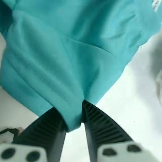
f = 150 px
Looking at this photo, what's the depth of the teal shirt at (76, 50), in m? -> 0.178 m
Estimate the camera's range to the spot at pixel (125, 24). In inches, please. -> 6.9 in
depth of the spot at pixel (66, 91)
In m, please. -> 0.129 m
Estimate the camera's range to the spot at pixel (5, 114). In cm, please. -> 20.0 cm
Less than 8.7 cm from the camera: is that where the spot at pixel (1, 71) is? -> No
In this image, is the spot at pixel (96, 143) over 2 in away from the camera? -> Yes
